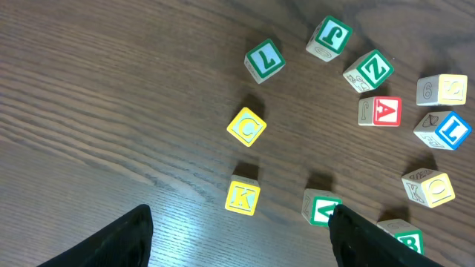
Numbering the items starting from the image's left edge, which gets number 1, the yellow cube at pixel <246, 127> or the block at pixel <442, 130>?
The yellow cube.
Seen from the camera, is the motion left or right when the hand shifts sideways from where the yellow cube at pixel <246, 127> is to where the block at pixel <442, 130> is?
Right.
